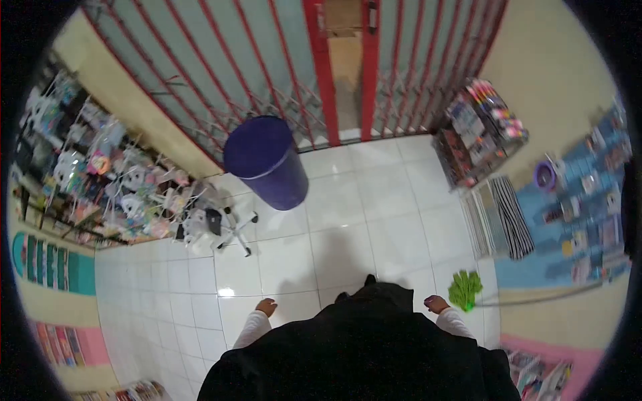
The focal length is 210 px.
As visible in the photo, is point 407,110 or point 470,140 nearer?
point 470,140

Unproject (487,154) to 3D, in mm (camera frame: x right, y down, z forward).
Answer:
(921, -297, 849)

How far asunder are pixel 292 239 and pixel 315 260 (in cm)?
21.4

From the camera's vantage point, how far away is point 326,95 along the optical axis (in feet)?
3.60

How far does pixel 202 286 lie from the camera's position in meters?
1.36

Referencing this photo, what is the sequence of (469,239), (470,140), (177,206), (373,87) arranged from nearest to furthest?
(177,206), (470,140), (373,87), (469,239)

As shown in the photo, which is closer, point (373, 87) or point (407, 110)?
point (373, 87)

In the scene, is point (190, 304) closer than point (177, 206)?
No

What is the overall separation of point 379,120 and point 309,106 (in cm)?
52.9

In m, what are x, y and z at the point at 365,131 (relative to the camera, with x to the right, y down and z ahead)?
(0.320, -0.563, 1.430)

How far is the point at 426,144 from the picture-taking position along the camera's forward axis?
1.45 metres

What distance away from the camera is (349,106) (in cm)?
202.4

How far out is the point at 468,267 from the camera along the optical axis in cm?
114.5

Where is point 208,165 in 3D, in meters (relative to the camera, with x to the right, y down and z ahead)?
(-0.916, -0.338, 1.447)

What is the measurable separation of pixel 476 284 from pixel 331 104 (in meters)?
1.59

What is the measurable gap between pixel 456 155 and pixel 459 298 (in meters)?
0.99

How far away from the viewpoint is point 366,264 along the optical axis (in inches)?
49.89

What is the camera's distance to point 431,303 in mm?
572

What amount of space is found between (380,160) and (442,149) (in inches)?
20.80

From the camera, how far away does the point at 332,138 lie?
1.41m

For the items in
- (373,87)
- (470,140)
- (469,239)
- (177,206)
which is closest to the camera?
(177,206)

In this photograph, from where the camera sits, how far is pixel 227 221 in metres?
1.40

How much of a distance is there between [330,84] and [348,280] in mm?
1189
